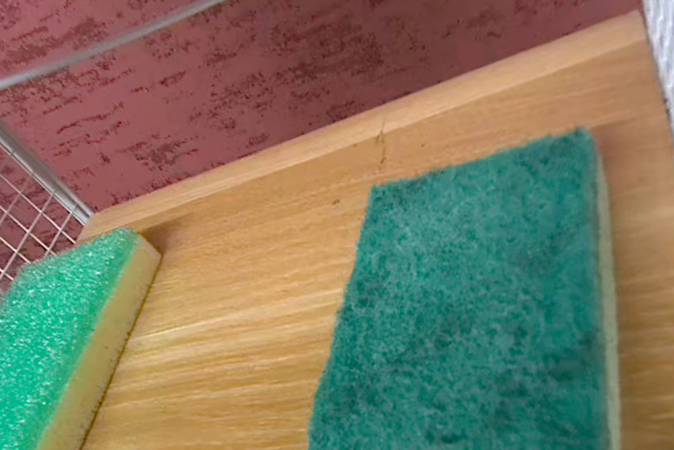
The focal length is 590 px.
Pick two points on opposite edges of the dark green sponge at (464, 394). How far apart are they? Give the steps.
True span ≈ 6.8 cm
Opposite edges: (316, 394), (616, 394)
Span in pixels = 616 - 316 = 300 px
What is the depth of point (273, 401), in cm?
17.9
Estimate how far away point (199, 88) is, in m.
0.480
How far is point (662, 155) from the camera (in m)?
0.167
